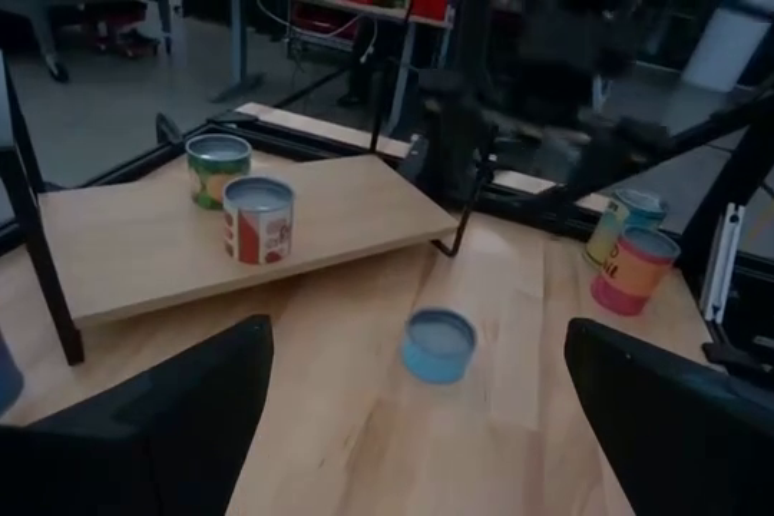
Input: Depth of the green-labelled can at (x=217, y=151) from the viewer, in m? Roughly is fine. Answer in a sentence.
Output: Along the camera's viewing axis, the green-labelled can at (x=217, y=151) is 0.47 m out.
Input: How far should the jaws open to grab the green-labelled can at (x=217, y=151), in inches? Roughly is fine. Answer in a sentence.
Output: The width across the green-labelled can at (x=217, y=151) works out to 2 in.
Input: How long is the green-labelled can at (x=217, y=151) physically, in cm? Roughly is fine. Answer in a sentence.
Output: The longest side of the green-labelled can at (x=217, y=151) is approximately 8 cm.
